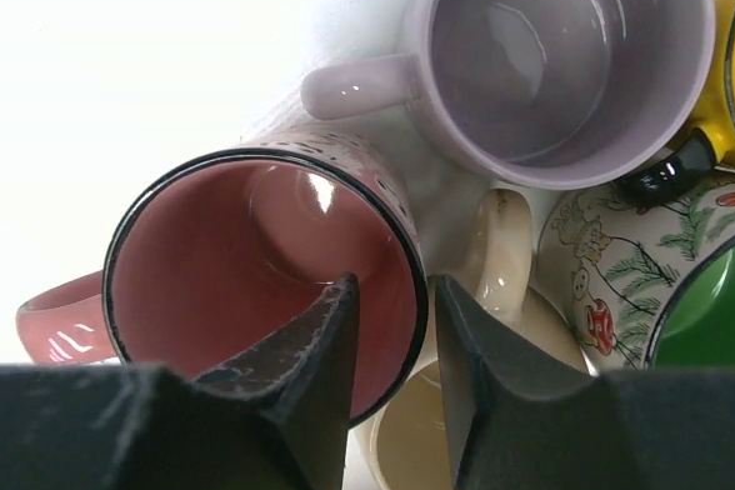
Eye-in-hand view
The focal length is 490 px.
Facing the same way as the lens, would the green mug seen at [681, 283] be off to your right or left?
right

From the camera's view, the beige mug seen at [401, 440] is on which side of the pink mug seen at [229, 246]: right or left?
right

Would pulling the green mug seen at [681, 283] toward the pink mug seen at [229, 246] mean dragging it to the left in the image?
yes

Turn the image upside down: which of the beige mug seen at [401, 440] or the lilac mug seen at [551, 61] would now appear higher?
the beige mug

